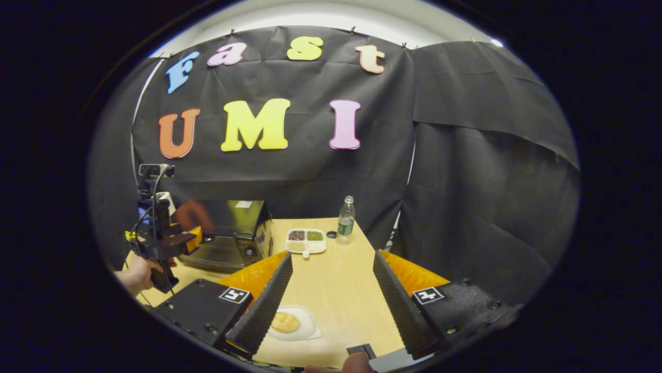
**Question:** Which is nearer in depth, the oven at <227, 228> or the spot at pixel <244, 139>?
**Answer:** The oven at <227, 228>

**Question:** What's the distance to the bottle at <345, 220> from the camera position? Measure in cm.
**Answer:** Approx. 59.3 centimeters

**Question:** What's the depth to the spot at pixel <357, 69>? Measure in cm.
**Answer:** Approx. 74.2 centimeters

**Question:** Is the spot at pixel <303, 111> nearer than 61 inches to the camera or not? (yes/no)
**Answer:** Yes

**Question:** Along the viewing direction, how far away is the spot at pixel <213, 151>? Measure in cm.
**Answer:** Approx. 68.0 centimeters

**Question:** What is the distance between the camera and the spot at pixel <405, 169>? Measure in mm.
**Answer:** Approx. 983 millimeters

